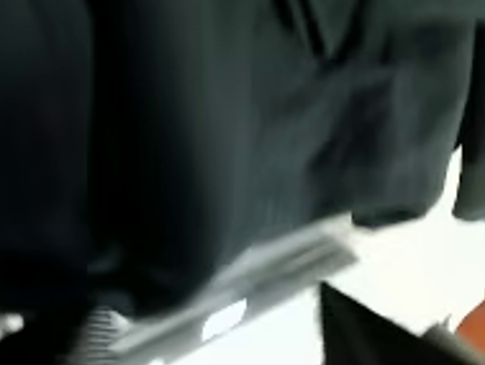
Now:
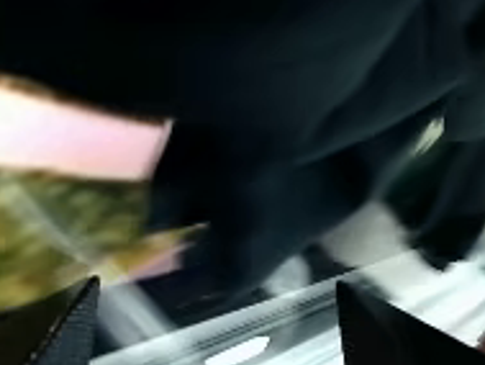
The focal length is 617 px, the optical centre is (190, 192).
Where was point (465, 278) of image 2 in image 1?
[432, 235]
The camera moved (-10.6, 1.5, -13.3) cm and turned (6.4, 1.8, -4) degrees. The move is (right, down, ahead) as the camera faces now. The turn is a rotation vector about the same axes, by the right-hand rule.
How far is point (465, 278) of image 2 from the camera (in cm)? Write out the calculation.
Match in image 1: (432, 235)
Lens distortion: small
With the camera's turn undone = (432, 235) rotated by (-6.4, -1.8, 4) degrees = (407, 320)
Disparity in x = 407 - 465 = -58 px
Pixels from centre = 407 - 190 = 217 px
Depth = (focal length · move right - pixels from centre · move ahead) / disparity = (617 · (-10.6) - 217 · (-13.3)) / (-58) = (-6540.2 - (-2886.1)) / (-58) = -3654.1 / (-58) = 63.0 cm
